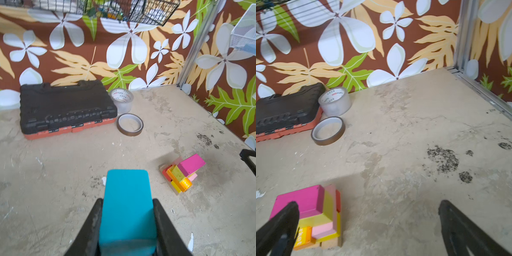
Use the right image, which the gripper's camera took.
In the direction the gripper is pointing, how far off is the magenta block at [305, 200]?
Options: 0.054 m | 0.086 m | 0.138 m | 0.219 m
0.054 m
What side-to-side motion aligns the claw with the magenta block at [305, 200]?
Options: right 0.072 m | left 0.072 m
left 0.072 m
